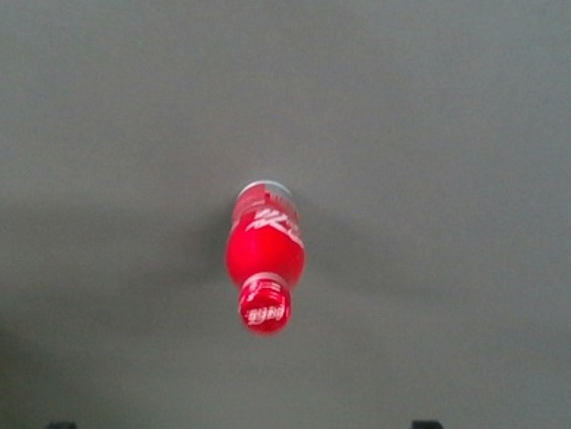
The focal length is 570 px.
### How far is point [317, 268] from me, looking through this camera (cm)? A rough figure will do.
Estimated at 49 centimeters.

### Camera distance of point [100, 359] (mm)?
Point [100, 359] sits about 514 millimeters away.

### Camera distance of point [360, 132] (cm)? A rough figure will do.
Around 46 centimeters.

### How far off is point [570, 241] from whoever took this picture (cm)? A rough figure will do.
Its depth is about 49 centimeters.

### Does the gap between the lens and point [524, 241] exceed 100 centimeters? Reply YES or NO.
NO.

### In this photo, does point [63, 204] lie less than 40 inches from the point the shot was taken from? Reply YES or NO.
YES.

